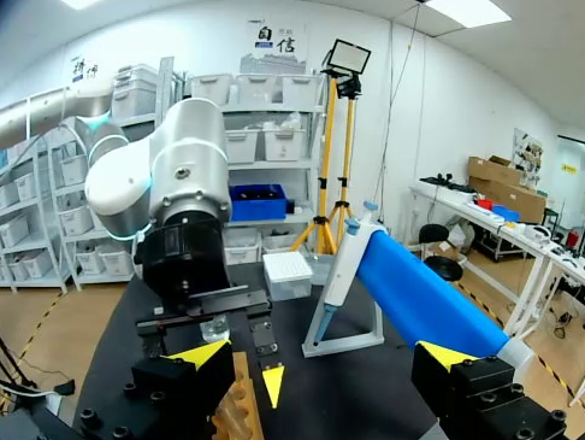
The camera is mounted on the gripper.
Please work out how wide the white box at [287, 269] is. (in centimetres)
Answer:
11.0 centimetres
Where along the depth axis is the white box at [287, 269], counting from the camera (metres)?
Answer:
0.620 metres
